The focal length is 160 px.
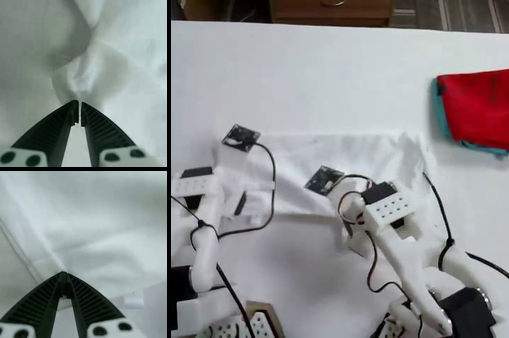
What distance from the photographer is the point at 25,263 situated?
120 mm

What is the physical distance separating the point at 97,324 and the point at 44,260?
65 mm

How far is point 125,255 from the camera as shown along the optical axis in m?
0.119

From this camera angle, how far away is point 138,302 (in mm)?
129

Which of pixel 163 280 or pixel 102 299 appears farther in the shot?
pixel 163 280

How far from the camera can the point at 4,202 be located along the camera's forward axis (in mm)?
107

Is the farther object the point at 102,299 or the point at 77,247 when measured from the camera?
the point at 77,247

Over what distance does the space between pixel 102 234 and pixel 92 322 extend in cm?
6.1

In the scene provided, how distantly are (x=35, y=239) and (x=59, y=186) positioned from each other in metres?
0.041

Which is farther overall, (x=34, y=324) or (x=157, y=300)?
(x=157, y=300)

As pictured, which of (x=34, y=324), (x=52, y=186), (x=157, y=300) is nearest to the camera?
(x=34, y=324)

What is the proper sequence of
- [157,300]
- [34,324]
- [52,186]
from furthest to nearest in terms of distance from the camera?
[157,300], [52,186], [34,324]

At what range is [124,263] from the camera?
122 millimetres

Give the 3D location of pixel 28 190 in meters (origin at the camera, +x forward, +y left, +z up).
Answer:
(0.107, 0.038, 0.044)

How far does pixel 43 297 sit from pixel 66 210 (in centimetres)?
6.1

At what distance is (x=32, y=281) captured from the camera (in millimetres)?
124

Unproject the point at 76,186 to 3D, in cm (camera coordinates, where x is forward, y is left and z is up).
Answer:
(10.4, 0.5, 4.5)

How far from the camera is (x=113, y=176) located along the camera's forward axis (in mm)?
104

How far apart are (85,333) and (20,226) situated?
8.3 centimetres

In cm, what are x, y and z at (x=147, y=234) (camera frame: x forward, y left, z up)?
(11.8, -4.6, 1.5)

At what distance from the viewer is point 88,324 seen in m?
0.079

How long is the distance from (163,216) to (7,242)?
11.4 cm

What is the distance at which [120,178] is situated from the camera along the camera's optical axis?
0.104 m
